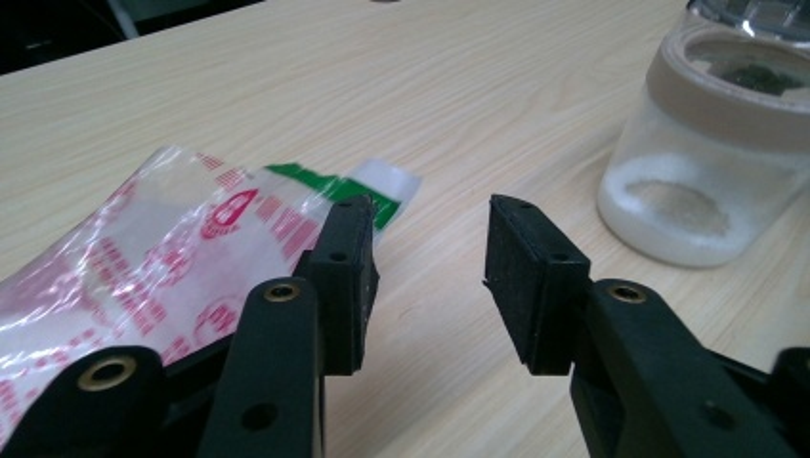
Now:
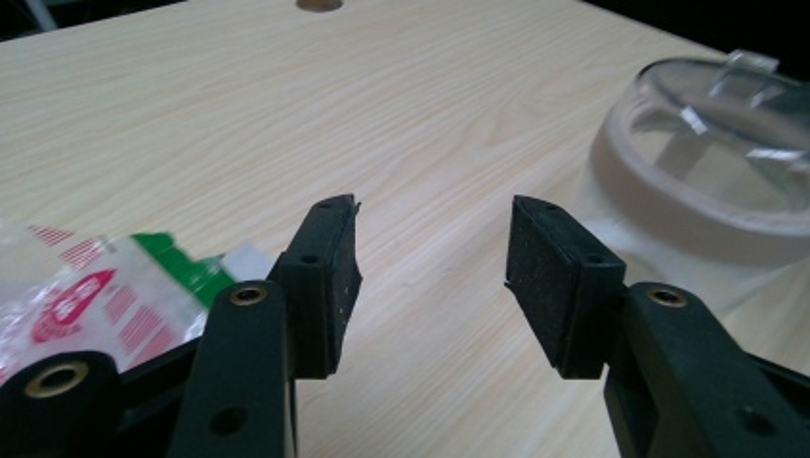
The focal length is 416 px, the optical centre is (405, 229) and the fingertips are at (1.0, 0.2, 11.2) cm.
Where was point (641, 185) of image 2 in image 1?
[707, 92]
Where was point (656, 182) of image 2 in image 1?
[720, 88]
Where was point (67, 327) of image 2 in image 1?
[228, 227]
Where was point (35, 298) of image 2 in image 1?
[196, 212]
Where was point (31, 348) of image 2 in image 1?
[203, 243]
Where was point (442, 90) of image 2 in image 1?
[508, 64]
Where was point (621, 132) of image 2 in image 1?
[678, 56]
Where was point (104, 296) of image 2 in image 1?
[254, 205]
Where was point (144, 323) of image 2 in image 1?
[289, 220]
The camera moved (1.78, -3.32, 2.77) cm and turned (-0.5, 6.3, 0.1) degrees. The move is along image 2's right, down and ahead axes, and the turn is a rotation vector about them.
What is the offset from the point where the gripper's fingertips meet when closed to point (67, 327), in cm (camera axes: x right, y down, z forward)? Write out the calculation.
Same point in image 1: (228, 227)
Lens distortion: small
Without the rotation = (228, 227) rotated by (0.5, -6.3, -0.1) degrees = (171, 224)
Disparity in x = 171 - 67 = 104 px
Pixels from centre = 171 - 405 = -234 px
Depth = (focal length * move right - pixels from centre * move ahead) / disparity = (416 * 1.78 - (-234) * 2.77) / 104 = (740.48 - (-648.18)) / 104 = 1388.66 / 104 = 13.4 cm
Right of the camera = (x - centre x) * depth / focal length = (67 - 405) * 13.4 / 416 = -10.9 cm
Down from the camera = (y - centre y) * depth / focal length = (327 - 229) * 13.4 / 416 = 3.2 cm
From the fingertips = (right, down, depth) - fingertips = (-10.9, 3.2, 13.4) - (1.0, 0.2, 11.2) = (-11.9, 3.0, 2.2) cm
Between the fingers? no
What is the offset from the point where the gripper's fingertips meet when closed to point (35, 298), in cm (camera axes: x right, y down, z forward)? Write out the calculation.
Same point in image 1: (196, 212)
Lens distortion: small
Without the rotation = (196, 212) rotated by (0.5, -6.3, -0.1) degrees = (135, 208)
Disparity in x = 135 - 35 = 100 px
Pixels from centre = 135 - 405 = -270 px
Depth = (focal length * move right - pixels from centre * move ahead) / disparity = (416 * 1.78 - (-270) * 2.77) / 100 = (740.48 - (-747.9)) / 100 = 1488.38 / 100 = 14.9 cm
Right of the camera ≈ -13.4 cm
Down from the camera ≈ 2.5 cm
From the fingertips = (right, down, depth) - fingertips = (-13.4, 2.5, 14.9) - (1.0, 0.2, 11.2) = (-14.4, 2.3, 3.7) cm
Between the fingers? no
